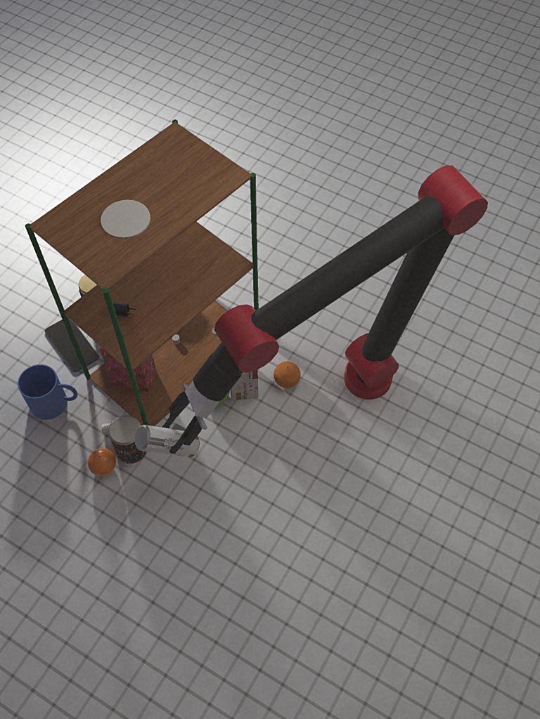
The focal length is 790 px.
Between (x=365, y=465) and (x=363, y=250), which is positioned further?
(x=365, y=465)

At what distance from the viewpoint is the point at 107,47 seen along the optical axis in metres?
2.60

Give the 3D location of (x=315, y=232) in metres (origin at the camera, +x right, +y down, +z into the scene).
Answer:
(0.126, -0.353, 2.196)

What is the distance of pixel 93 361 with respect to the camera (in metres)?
1.97

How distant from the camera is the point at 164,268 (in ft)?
5.80

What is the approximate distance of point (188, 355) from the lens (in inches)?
77.98

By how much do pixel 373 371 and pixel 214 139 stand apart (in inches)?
38.68

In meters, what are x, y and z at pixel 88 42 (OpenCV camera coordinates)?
(-0.604, -1.054, 2.618)

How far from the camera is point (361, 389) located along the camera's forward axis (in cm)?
189.9

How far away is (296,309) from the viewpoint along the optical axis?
1478mm

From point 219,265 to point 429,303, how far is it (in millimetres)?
616

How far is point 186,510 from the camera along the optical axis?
1.78 m

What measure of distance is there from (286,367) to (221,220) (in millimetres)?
551

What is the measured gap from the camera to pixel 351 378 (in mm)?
1915

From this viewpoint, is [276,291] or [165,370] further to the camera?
[276,291]

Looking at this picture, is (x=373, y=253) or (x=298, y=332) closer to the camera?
(x=373, y=253)

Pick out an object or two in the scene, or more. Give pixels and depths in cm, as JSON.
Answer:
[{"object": "charger", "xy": [123, 309], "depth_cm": 168.0}, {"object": "can", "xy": [125, 439], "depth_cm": 174.8}]

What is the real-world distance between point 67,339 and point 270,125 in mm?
939
